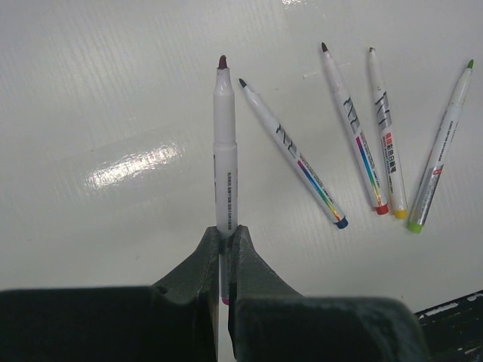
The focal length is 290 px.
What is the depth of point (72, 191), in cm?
21.5
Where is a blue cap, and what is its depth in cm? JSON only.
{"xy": [341, 224], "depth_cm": 22.4}
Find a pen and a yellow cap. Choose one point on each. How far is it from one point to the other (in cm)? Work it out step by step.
Pen: at (264, 113), depth: about 21.0 cm
Yellow cap: at (401, 214), depth: about 22.5 cm
Offset in the image plane: about 13.0 cm
Depth offset = 22.5 - 21.0 = 1.5 cm
Straight-line distance = sqrt(offset in the image plane^2 + depth offset^2) = sqrt(13.0^2 + 1.5^2) = 13.1 cm
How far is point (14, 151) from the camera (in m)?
0.209
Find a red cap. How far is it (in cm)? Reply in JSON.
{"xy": [381, 210], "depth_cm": 22.4}
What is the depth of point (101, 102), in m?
0.207
